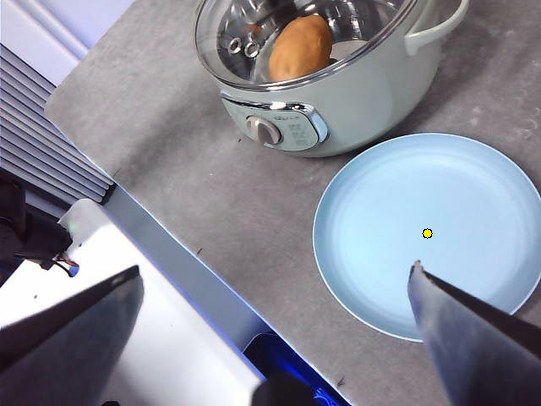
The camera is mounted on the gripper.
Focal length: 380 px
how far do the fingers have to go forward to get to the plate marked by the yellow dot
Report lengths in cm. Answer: around 21.3 centimetres
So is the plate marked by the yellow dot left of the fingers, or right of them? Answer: right
